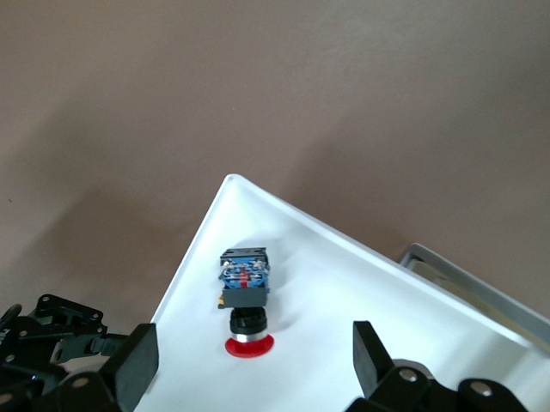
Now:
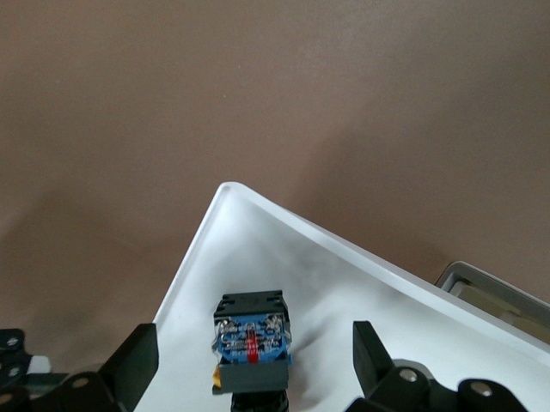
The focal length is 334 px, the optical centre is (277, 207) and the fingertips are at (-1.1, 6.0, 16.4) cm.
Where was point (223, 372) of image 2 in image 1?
[225, 294]
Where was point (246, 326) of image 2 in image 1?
[240, 264]
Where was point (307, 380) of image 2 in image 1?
[282, 310]
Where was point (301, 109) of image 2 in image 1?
[292, 120]
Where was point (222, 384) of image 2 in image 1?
[224, 302]
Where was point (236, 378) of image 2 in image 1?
[233, 298]
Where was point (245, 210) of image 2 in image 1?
[243, 194]
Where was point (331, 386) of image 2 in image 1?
[298, 317]
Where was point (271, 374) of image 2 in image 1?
[255, 296]
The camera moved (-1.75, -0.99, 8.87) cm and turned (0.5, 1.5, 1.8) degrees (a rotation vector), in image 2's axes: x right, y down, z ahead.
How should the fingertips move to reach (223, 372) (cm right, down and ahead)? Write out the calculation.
Same point in image 1: (225, 294)
Lens distortion: small
With the camera's turn undone = (225, 294) rotated by (-0.5, -1.5, -1.8) degrees = (219, 299)
Parallax in y = 299 - 372 = -73 px
Pixels from centre = 299 - 207 = 92 px
Depth = (focal length * move down - pixels from centre * move ahead) / parallax = (334 * (-0.99) - 92 * 8.87) / (-73) = (-330.66 - 816.04) / (-73) = -1146.7 / (-73) = 15.7 cm
Right of the camera = (x - centre x) * depth / focal length = (223 - 277) * 15.7 / 334 = -2.5 cm
Down from the camera = (y - centre y) * depth / focal length = (372 - 207) * 15.7 / 334 = 7.8 cm
Offset = (right, down, depth) - fingertips = (-2.5, 7.8, 15.7) - (-1.1, 6.0, 16.4) = (-1.4, 1.8, -0.7) cm
Between the fingers? no
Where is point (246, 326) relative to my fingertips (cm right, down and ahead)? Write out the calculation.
Same point in image 1: (240, 264)
Lens distortion: small
With the camera's turn undone = (240, 264) rotated by (-0.5, -1.5, -1.8) degrees = (233, 268)
Parallax in y = 268 - 326 = -58 px
Pixels from centre = 268 - 207 = 61 px
Depth = (focal length * move down - pixels from centre * move ahead) / parallax = (334 * (-0.99) - 61 * 8.87) / (-58) = (-330.66 - 541.07) / (-58) = -871.73 / (-58) = 15.0 cm
Right of the camera = (x - centre x) * depth / focal length = (246 - 277) * 15.0 / 334 = -1.4 cm
Down from the camera = (y - centre y) * depth / focal length = (326 - 207) * 15.0 / 334 = 5.3 cm
Offset = (right, down, depth) - fingertips = (-1.4, 5.3, 15.0) - (-1.1, 6.0, 16.4) = (-0.3, -0.7, -1.4) cm
Between the fingers? yes
